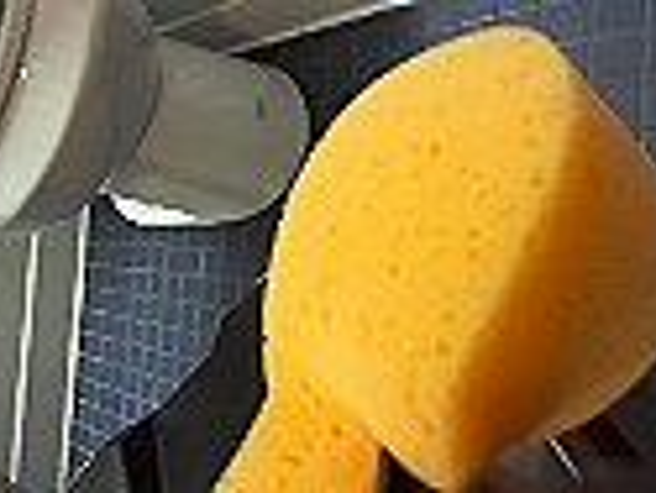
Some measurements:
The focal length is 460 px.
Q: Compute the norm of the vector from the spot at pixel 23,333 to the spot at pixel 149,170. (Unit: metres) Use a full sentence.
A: Taking depth into account, the spot at pixel 23,333 and the spot at pixel 149,170 are 0.674 metres apart.
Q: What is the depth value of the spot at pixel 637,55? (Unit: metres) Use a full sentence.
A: The estimated depth of the spot at pixel 637,55 from the camera is 0.478 metres.
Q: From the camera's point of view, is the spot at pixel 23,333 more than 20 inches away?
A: yes
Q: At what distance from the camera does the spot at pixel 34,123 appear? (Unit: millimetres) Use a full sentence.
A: The distance from the camera to the spot at pixel 34,123 is 393 millimetres.
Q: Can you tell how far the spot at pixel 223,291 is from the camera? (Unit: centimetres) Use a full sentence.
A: The camera sees the spot at pixel 223,291 at a depth of 82.9 centimetres.
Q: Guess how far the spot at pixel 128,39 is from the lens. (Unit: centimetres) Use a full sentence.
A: The spot at pixel 128,39 sits 43.6 centimetres from the camera.
